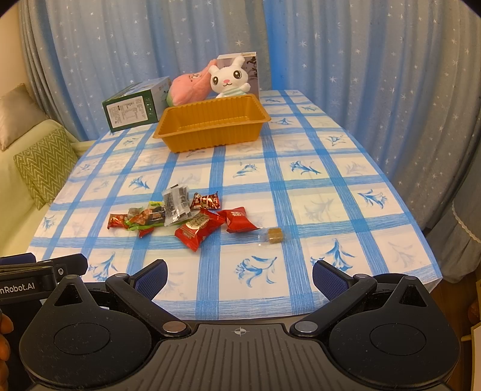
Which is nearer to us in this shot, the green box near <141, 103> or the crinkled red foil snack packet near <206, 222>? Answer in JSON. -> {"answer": "crinkled red foil snack packet"}
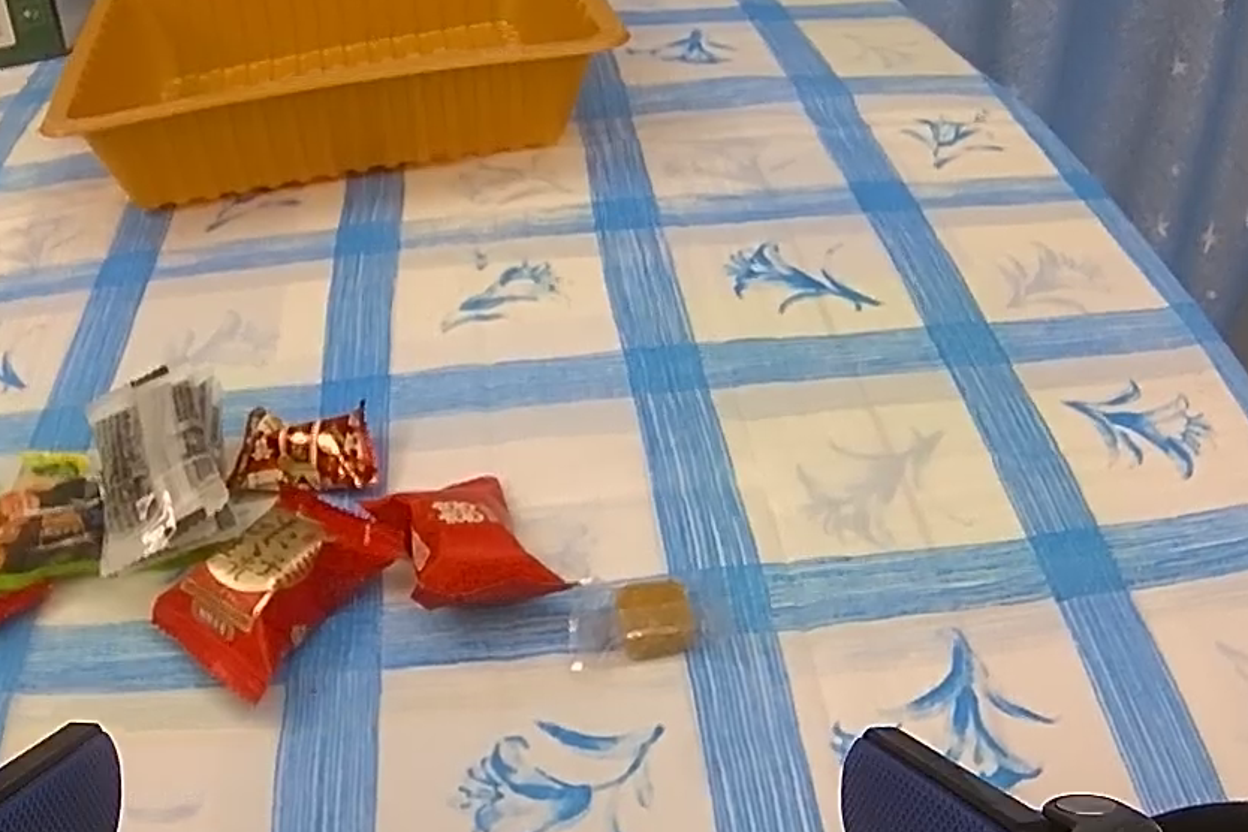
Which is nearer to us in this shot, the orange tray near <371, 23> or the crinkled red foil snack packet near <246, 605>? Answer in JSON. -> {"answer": "crinkled red foil snack packet"}
